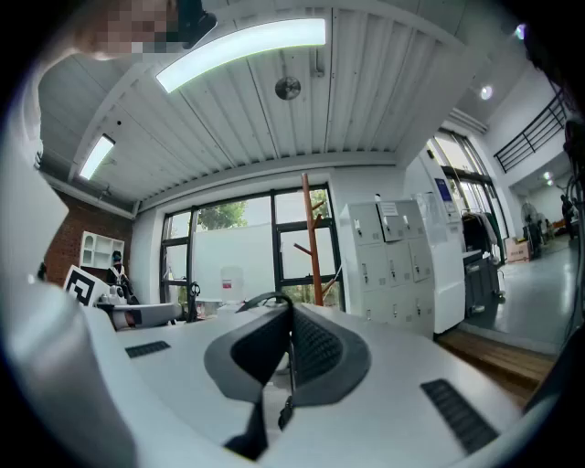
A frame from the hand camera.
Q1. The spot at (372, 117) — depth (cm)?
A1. about 133.5 cm

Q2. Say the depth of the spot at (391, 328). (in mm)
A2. about 65 mm

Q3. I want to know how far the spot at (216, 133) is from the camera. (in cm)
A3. about 140.8 cm

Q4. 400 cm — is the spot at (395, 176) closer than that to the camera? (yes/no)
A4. yes

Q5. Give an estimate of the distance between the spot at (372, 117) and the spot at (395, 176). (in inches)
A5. about 42.0 in

